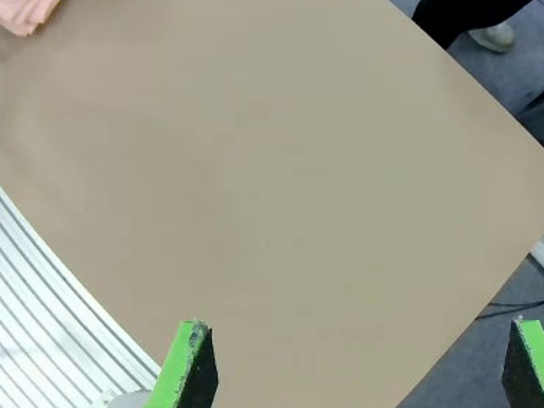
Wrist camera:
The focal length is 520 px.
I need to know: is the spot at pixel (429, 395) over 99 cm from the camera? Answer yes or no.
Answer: Yes
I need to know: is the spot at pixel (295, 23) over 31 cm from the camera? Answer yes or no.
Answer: Yes
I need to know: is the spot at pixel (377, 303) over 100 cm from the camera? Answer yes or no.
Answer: No
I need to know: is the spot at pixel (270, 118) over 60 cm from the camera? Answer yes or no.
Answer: Yes
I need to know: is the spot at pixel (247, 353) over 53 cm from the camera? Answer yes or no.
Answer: Yes
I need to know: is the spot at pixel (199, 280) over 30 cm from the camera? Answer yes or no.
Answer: Yes
